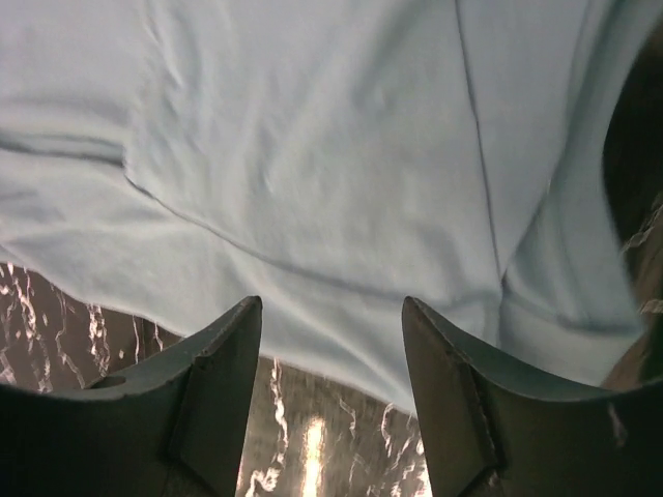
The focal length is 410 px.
Where along the depth axis is the spot at pixel x=391, y=19, counting from the camera?
From where the picture was taken, the spot at pixel x=391, y=19 is about 189mm away.

Where along the depth axis is the spot at pixel x=557, y=347, counting from the camera?
From where the picture was taken, the spot at pixel x=557, y=347 is about 197mm away.

Where along the depth axis is the spot at pixel x=74, y=146, counting from the camera?
From where the picture was taken, the spot at pixel x=74, y=146 is about 302mm away.

Where along the depth axis is the spot at pixel x=104, y=364, counting from the camera?
From where the picture was taken, the spot at pixel x=104, y=364 is about 364mm away.

Where along the depth axis is the spot at pixel x=112, y=186, counting from the camera?
From where the picture was taken, the spot at pixel x=112, y=186 is about 295mm away.

Where along the depth axis is the spot at pixel x=501, y=146, counting from the camera?
From where the picture was taken, the spot at pixel x=501, y=146 is about 184mm away.

how far is it the spot at pixel x=112, y=186 to the spot at pixel x=501, y=146
From the spot at pixel x=112, y=186 to the spot at pixel x=501, y=146 it is 264mm.

How much is the distance from the spot at pixel x=557, y=347 to the spot at pixel x=391, y=19?
The spot at pixel x=391, y=19 lies at a distance from the spot at pixel x=557, y=347 of about 177mm.

